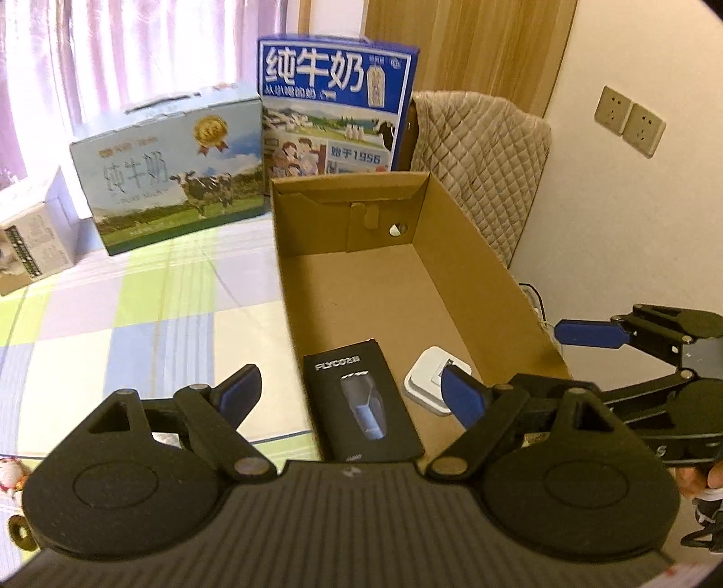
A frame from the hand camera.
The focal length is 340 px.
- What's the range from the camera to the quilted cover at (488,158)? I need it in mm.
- 654 millimetres
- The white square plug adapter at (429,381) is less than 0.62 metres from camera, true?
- yes
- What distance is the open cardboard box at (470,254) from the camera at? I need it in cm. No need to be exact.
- 37 centimetres
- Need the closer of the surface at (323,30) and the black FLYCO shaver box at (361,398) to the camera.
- the black FLYCO shaver box at (361,398)
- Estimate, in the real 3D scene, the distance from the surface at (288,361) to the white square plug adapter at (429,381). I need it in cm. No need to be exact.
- 16 centimetres
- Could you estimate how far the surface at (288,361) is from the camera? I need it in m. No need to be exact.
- 0.37 metres
